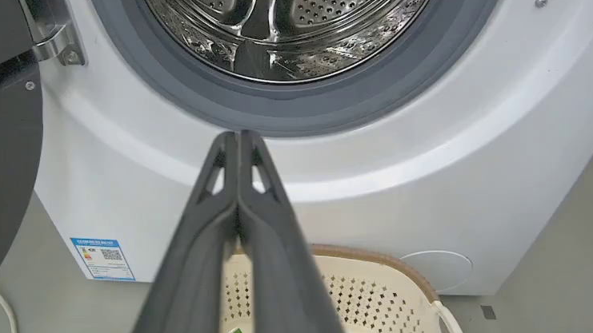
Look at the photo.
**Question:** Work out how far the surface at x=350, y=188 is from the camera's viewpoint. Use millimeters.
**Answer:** About 463 millimeters.

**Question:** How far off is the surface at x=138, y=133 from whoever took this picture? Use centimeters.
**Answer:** About 42.9 centimeters.

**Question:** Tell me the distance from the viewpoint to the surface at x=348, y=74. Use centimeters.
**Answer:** About 44.9 centimeters.

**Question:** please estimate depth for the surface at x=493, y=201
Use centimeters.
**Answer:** About 47.1 centimeters.

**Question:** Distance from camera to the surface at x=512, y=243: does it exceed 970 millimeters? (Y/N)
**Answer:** N.

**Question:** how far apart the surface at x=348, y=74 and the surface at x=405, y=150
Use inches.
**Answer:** About 4.1 inches.

